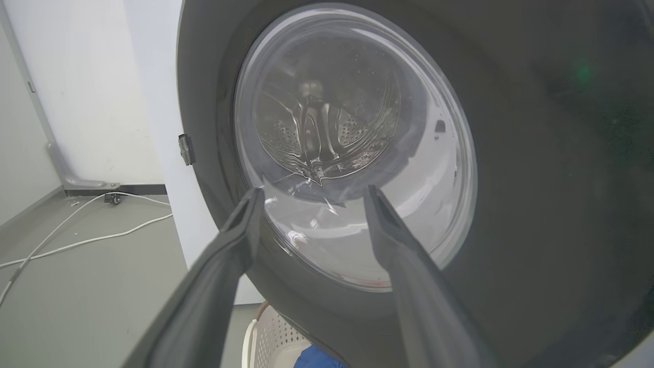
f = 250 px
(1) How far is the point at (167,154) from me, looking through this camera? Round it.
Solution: I'd say 41 centimetres.
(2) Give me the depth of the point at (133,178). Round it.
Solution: Close to 104 centimetres.
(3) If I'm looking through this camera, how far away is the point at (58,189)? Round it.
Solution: The camera is 96 centimetres from the point at (58,189).
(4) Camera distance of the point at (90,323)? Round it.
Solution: Around 58 centimetres.
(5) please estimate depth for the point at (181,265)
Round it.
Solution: The depth is 75 centimetres.
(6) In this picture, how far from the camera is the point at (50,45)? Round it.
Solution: Depth: 78 centimetres.
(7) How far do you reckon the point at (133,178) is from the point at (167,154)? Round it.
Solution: Approximately 83 centimetres.
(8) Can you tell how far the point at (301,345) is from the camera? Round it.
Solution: Looks like 54 centimetres.
